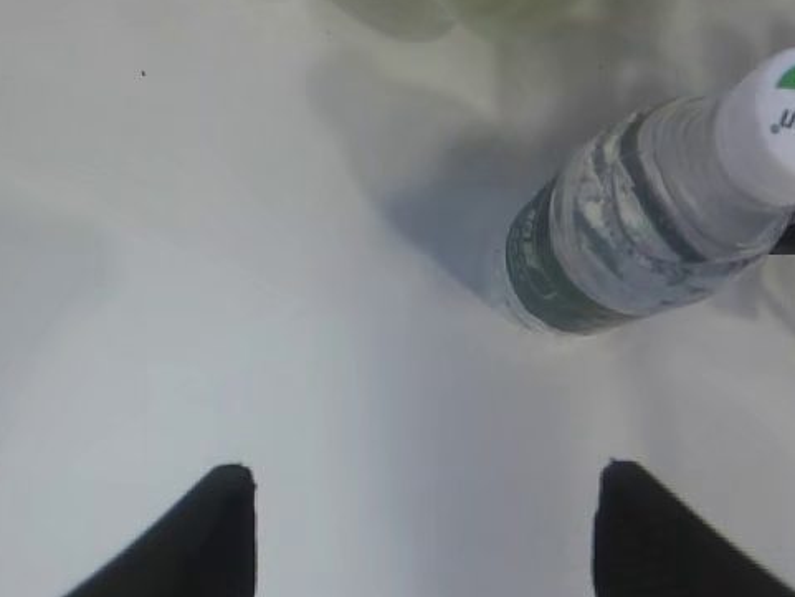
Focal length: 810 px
The alignment correction needed for the bottle at (x=681, y=194) in the gripper's frame is 6.5 centimeters right and 2.6 centimeters up.
The forward offset of the bottle at (x=681, y=194) from the gripper's fingertips along the gripper's pointing direction is 10.2 centimeters.
